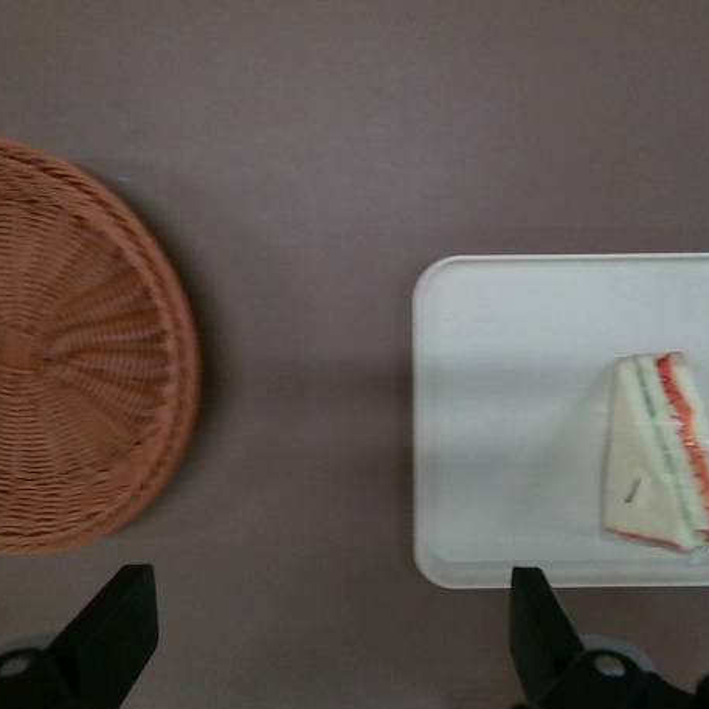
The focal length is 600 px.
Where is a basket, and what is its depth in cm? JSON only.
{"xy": [42, 349], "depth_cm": 45.2}
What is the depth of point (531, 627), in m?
0.123
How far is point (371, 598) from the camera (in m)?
0.505
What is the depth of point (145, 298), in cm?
44.1
